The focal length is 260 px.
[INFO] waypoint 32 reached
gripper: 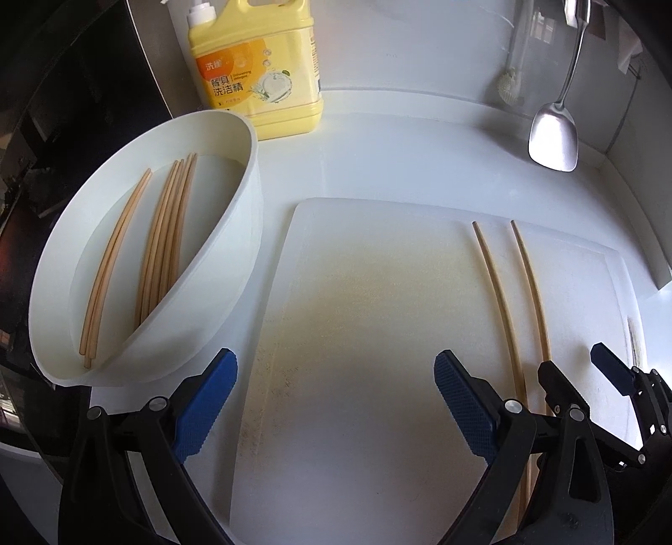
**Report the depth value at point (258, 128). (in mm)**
268 mm.

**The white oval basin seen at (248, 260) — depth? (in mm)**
167 mm.

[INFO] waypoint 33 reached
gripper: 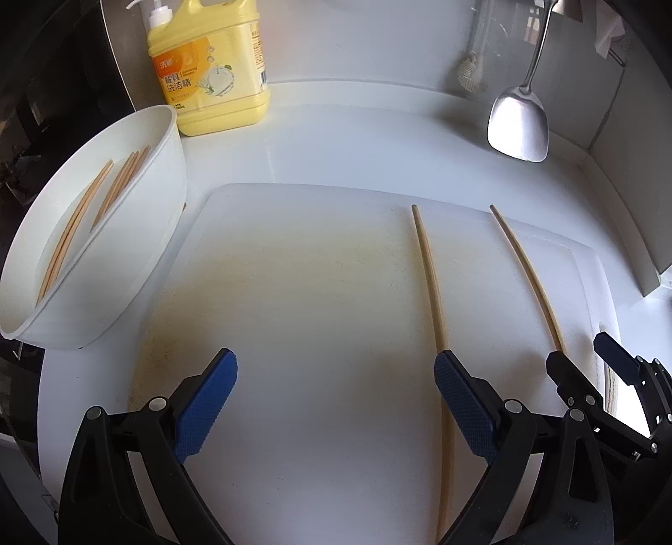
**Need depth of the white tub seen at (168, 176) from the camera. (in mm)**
153 mm.

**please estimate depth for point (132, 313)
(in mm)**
152 mm.

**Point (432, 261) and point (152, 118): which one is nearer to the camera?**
Point (432, 261).

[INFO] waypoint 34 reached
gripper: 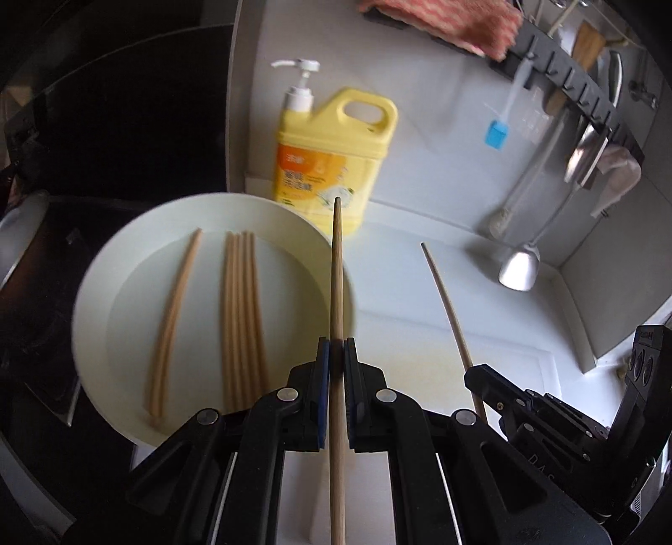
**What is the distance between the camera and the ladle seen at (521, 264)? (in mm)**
386 mm.

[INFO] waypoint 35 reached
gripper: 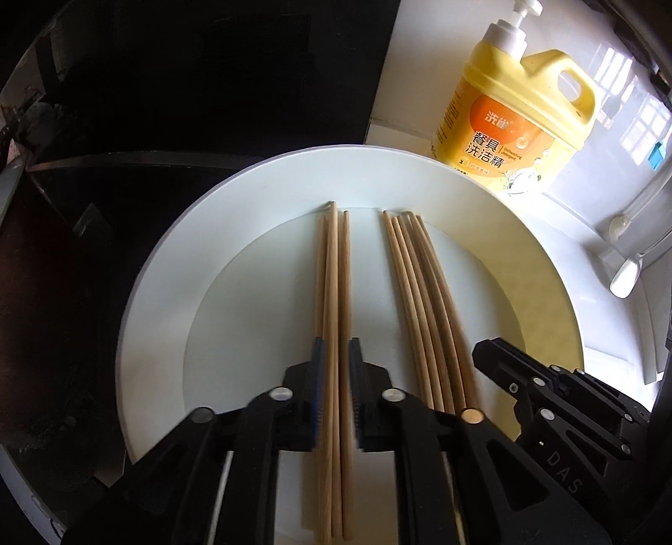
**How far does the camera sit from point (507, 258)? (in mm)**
181 mm.

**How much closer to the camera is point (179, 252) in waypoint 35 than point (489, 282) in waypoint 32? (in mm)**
41 mm.

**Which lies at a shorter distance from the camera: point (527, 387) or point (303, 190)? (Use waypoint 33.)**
Point (527, 387).

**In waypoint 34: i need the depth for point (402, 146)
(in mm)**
345 mm.

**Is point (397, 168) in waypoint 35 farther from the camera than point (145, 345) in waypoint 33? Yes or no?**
Yes.

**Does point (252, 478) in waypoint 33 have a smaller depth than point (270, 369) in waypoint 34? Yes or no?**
Yes.

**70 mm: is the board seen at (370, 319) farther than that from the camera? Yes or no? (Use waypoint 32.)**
Yes.

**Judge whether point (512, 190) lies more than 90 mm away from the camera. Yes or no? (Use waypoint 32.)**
Yes.

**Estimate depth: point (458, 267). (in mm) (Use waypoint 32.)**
171 mm.

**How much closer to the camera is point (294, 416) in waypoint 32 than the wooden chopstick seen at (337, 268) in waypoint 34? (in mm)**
25 mm.

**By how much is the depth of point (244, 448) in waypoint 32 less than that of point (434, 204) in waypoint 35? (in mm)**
66 mm.

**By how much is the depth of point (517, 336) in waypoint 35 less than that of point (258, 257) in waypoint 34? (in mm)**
130 mm.

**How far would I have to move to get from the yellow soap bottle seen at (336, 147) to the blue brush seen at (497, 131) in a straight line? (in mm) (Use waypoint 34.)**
215 mm.

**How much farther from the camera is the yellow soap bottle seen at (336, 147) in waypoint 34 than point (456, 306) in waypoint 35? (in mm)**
91 mm.

